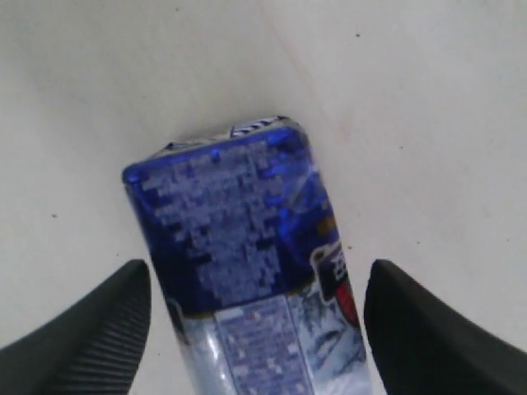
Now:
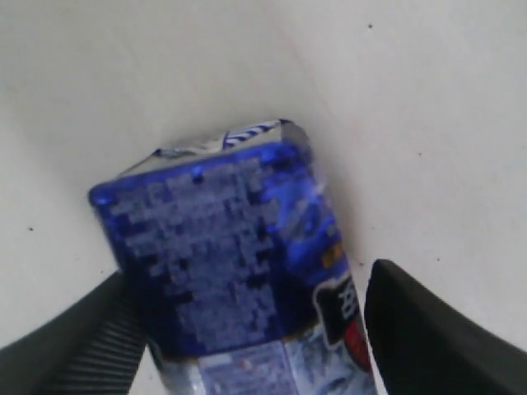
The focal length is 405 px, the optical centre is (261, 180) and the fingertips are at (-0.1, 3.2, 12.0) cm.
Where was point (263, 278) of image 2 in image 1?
[270, 241]
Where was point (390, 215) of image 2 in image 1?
[376, 201]
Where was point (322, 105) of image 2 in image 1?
[317, 103]
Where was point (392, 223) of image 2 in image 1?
[378, 209]
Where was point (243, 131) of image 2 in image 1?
[247, 125]
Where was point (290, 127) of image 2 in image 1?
[288, 120]
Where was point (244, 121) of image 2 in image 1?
[246, 119]
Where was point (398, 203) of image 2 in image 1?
[383, 191]
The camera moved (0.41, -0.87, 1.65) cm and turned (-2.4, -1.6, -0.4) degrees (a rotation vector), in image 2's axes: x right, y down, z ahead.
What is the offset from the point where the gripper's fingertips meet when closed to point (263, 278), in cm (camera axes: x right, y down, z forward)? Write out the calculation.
In image 1: (270, 241)
Lens distortion: small
Without the rotation = (270, 241) rotated by (2.4, 1.6, 0.4) degrees = (281, 224)
Parallax in y = 224 − 278 = -54 px
Pixels from centre = 224 − 180 = 44 px
Depth = (focal length × move down − pixels from centre × move ahead) / parallax = (405 × (-0.87) − 44 × 1.65) / (-54) = (-352.35 − 72.6) / (-54) = -424.95 / (-54) = 7.9 cm
Right of the camera = (x − centre x) × depth / focal length = (263 − 261) × 7.9 / 405 = 0.0 cm
Down from the camera = (y − centre y) × depth / focal length = (278 − 180) × 7.9 / 405 = 1.9 cm
From the fingertips = (right, down, depth) − fingertips = (0.0, 1.9, 7.9) − (-0.1, 3.2, 12.0) = (0.1, -1.3, -4.1) cm
If I closed now, would that point be between the fingertips? no
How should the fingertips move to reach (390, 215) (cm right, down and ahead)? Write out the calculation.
In image 1: (376, 201)
Lens distortion: small
Without the rotation = (376, 201) rotated by (2.4, 1.6, 0.4) degrees = (388, 185)
Parallax in y = 185 − 215 = -30 px
Pixels from centre = 185 − 180 = 5 px
Depth = (focal length × move down − pixels from centre × move ahead) / parallax = (405 × (-0.87) − 5 × 1.65) / (-30) = (-352.35 − 8.25) / (-30) = -360.6 / (-30) = 12.0 cm
Right of the camera = (x − centre x) × depth / focal length = (390 − 261) × 12.0 / 405 = 3.8 cm
Down from the camera = (y − centre y) × depth / focal length = (215 − 180) × 12.0 / 405 = 1.0 cm
From the fingertips = (right, down, depth) − fingertips = (3.8, 1.0, 12.0) − (-0.1, 3.2, 12.0) = (3.9, -2.2, 0.0) cm
If I closed now, would that point be between the fingertips? no
